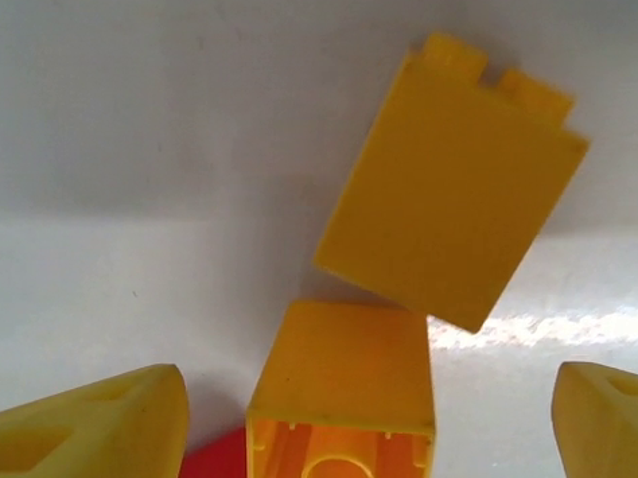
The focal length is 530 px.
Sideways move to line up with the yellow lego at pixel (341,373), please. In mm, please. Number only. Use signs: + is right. -5
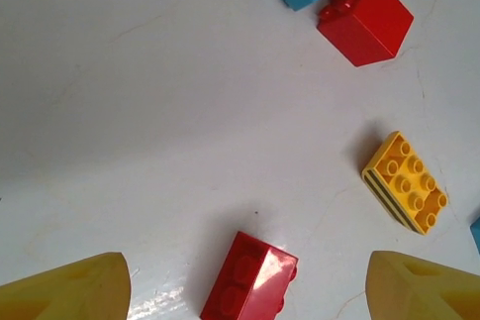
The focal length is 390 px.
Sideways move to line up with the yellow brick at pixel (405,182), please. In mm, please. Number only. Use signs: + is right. +98
